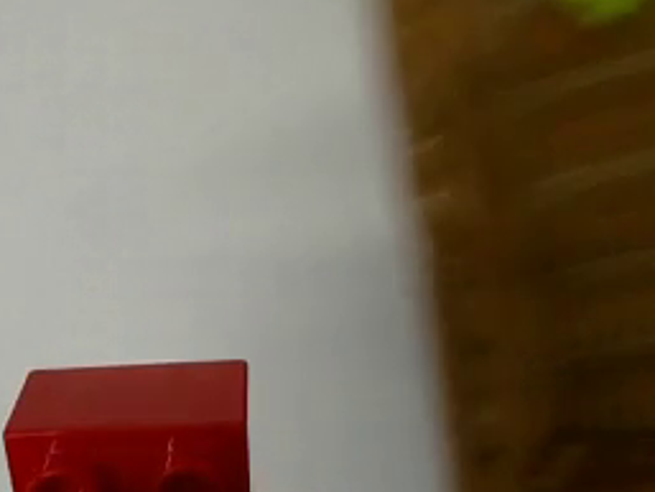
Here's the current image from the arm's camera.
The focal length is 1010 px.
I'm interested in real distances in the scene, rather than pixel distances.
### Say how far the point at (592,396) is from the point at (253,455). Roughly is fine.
approximately 0.12 meters

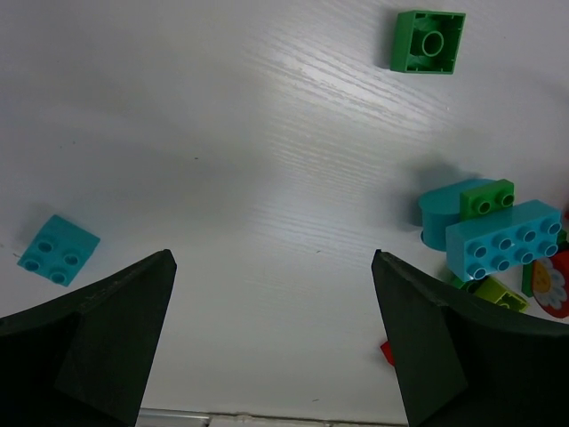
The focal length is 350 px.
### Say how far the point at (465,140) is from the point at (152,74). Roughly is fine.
approximately 0.21 meters

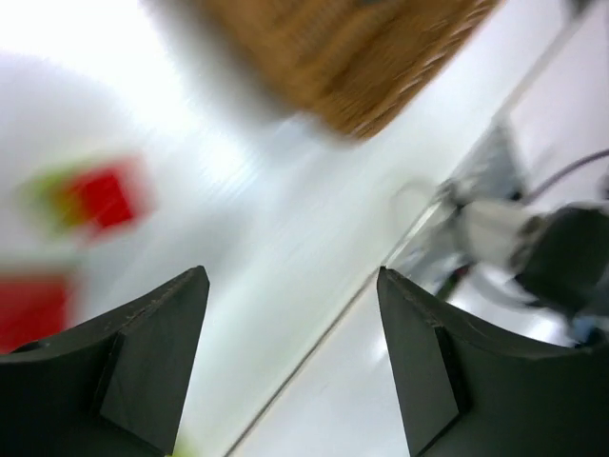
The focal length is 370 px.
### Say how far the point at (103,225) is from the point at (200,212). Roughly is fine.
approximately 0.07 meters

